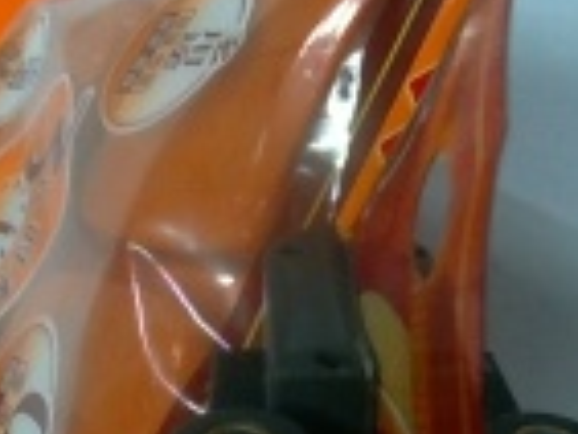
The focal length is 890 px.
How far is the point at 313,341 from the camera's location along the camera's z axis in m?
0.084

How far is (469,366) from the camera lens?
79 millimetres

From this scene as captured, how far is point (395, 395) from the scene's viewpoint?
0.267 feet

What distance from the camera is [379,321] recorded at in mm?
89

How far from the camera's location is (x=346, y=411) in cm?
7.9
